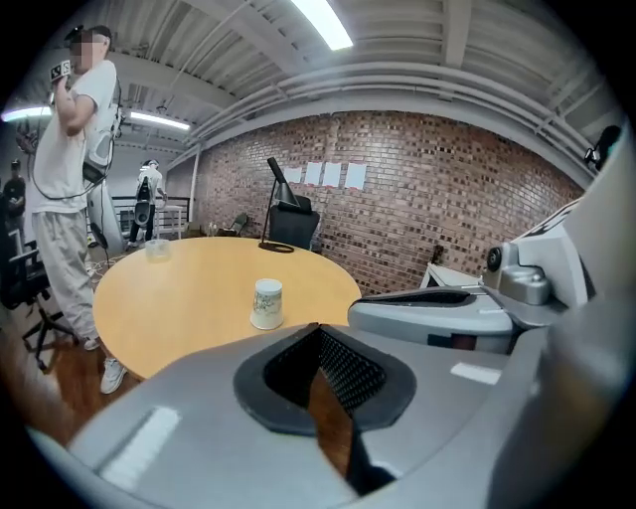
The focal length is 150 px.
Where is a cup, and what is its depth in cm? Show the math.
Pixel: (267, 303)
Edges: (253, 304), (282, 304)
Apparent span = 282 - 253 = 29 px
True span ≈ 5.9 cm
Depth = focal length * true span / apparent span = 150 * 5.9 / 29 = 30.5 cm
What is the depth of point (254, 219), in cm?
243.5
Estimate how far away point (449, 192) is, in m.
1.182
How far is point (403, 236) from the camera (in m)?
1.458
